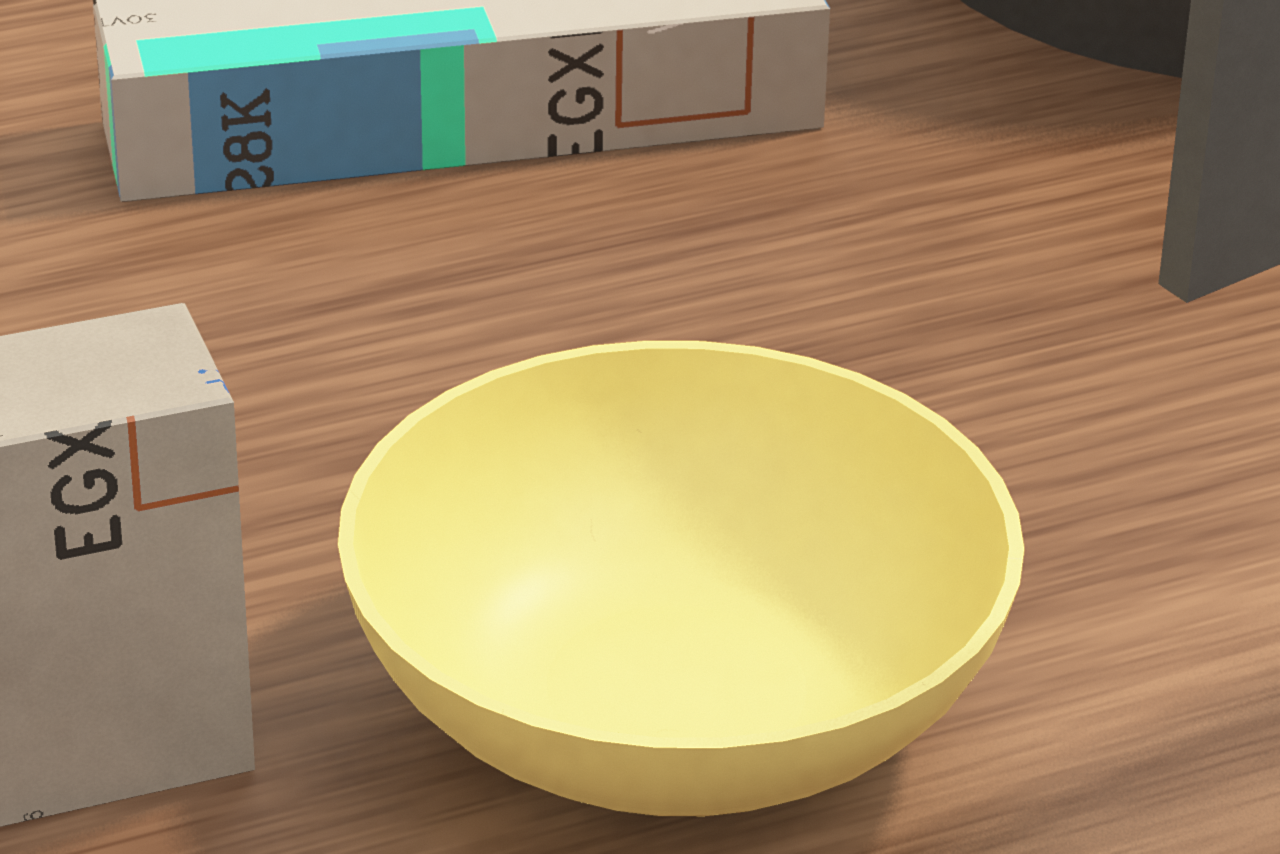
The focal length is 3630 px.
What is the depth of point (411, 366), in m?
0.860
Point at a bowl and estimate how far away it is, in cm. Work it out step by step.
Position in the image: (680, 571)
Edges: (345, 578), (1019, 578)
Apparent span = 1019 - 345 = 674 px
True span ≈ 13.4 cm
Depth = focal length × true span / apparent span = 3630 × 13.4 / 674 = 72.2 cm
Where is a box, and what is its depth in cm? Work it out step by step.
Position in the image: (437, 83)
Edges: (101, 101), (824, 101)
Apparent span = 824 - 101 = 723 px
True span ≈ 18.7 cm
Depth = focal length × true span / apparent span = 3630 × 18.7 / 723 = 93.9 cm
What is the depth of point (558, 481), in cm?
78.8
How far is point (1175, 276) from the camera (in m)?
0.684
